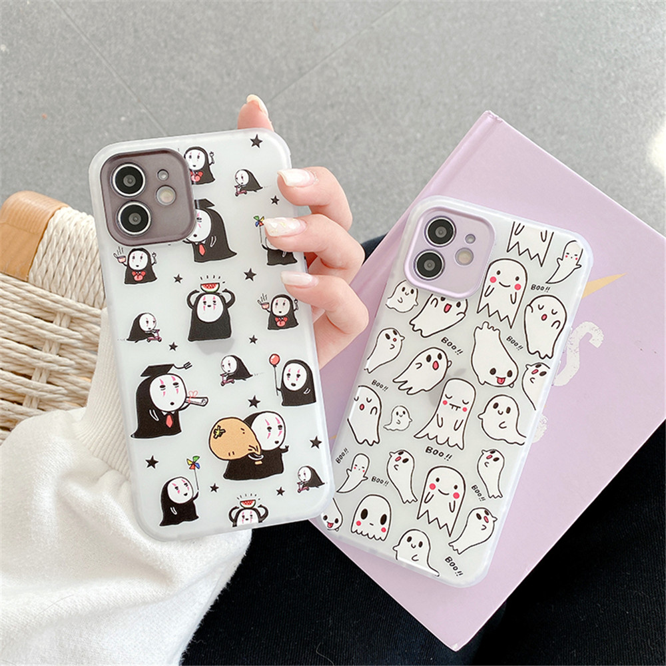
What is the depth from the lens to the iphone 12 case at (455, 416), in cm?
27.7
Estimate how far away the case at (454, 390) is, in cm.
27.7
